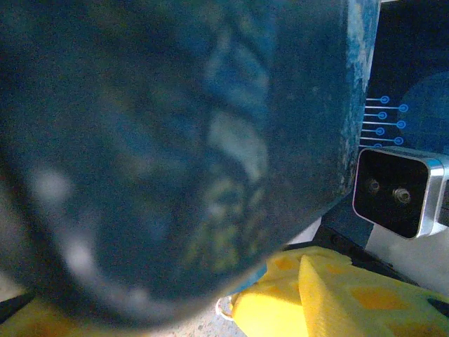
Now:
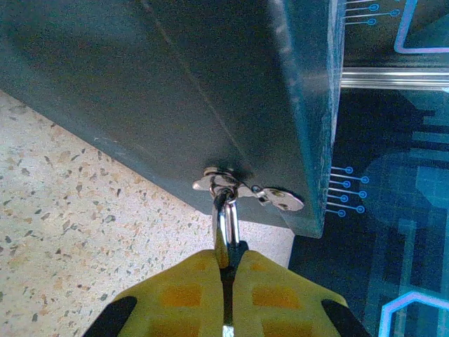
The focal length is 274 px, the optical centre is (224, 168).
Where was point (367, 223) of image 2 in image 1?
hidden
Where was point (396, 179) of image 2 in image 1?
[440, 102]
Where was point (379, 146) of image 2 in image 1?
[419, 67]
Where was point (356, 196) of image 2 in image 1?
[394, 127]
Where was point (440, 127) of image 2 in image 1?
out of view
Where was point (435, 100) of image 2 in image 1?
out of view
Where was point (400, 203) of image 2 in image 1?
[444, 129]
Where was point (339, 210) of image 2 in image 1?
[375, 144]
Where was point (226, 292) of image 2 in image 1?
on the gripper
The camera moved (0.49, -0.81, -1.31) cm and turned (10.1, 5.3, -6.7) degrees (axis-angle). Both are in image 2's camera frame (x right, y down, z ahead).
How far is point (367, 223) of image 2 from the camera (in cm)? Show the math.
Same point in image 1: hidden, so can't triangulate
Depth ~ 63.2 cm
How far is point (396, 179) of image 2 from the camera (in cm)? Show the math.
Same point in image 1: (440, 102)
Lens distortion: small
Corrected for the turn = (440, 102) rotated by (-10.1, -5.3, 6.7) degrees = (401, 176)
Parallax in x = 401 - 396 = 5 px, too small to triangulate
Depth ~ 63.7 cm
